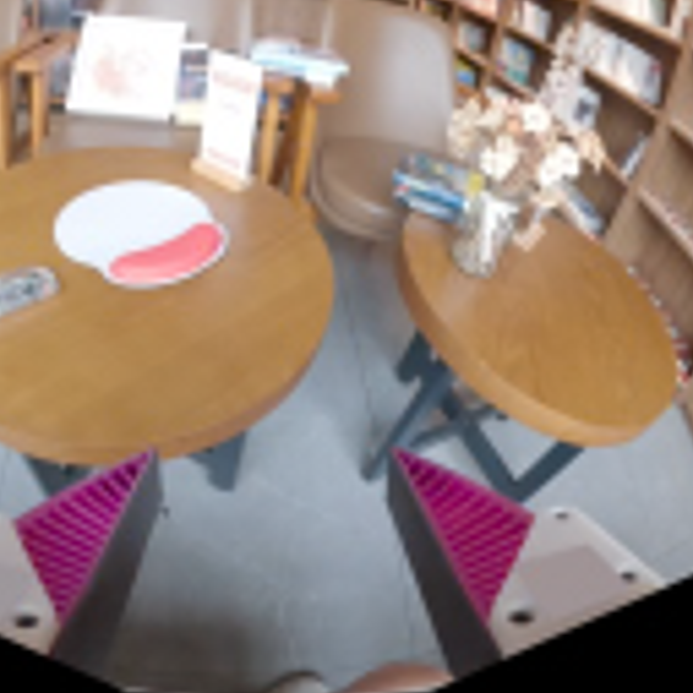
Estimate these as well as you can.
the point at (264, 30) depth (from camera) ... 201.4 centimetres
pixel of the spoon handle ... No spoon handle in this image
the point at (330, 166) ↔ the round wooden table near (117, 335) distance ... 79.0 centimetres
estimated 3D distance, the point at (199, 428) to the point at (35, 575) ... 38.3 centimetres
